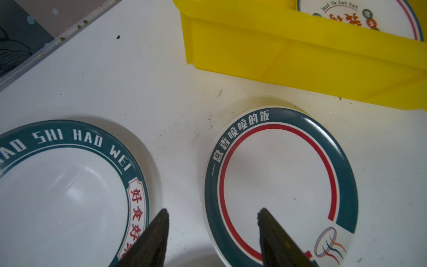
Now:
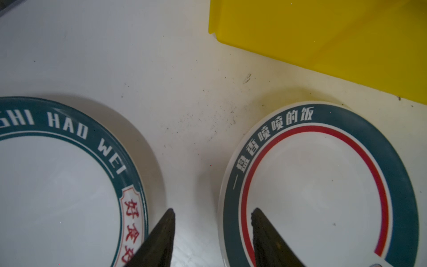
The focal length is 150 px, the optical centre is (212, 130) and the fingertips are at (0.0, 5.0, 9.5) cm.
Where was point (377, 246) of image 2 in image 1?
[330, 213]
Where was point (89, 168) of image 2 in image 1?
[102, 168]
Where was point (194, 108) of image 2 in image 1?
[180, 119]
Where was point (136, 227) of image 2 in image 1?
[140, 208]
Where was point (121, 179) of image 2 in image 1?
[127, 174]
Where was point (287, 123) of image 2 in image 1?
[250, 124]
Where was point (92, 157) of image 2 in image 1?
[105, 160]
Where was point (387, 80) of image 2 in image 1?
[324, 86]
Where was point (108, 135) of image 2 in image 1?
[117, 142]
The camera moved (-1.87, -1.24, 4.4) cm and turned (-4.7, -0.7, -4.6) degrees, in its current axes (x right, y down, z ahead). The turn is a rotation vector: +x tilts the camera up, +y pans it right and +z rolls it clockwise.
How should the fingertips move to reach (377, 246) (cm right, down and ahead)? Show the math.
Match in image 1: (330, 213)
Lens distortion: small
Without the rotation = (330, 213) rotated by (4.7, 0.7, 4.6) degrees = (321, 207)
Shift in x = 321 - 377 = -56 px
Pixels from centre = 321 - 212 = 109 px
Depth = (focal length * move right - pixels from centre * move ahead) / shift = (150 * (-1.87) - 109 * 4.4) / (-56) = (-280.5 - 479.6) / (-56) = -760.1 / (-56) = 13.6 cm
Right of the camera ~ 15.0 cm
Down from the camera ~ 9.9 cm
Offset = (right, down, depth) - fingertips = (15.0, 9.9, 13.6) - (0.0, 5.0, 9.5) = (15.0, 4.9, 4.1) cm
Between the fingers? no
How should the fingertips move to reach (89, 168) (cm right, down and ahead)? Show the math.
Match in image 1: (102, 168)
Lens distortion: small
Without the rotation = (102, 168) rotated by (4.7, 0.7, 4.6) degrees = (104, 146)
Shift in y = 146 - 168 = -22 px
Pixels from centre = 146 - 130 = 16 px
Depth = (focal length * move down - pixels from centre * move ahead) / shift = (150 * (-1.24) - 16 * 4.4) / (-22) = (-186 - 70.4) / (-22) = -256.4 / (-22) = 11.7 cm
Right of the camera ~ -9.7 cm
Down from the camera ~ 2.7 cm
Offset = (right, down, depth) - fingertips = (-9.7, 2.7, 11.7) - (0.0, 5.0, 9.5) = (-9.7, -2.3, 2.2) cm
Between the fingers? no
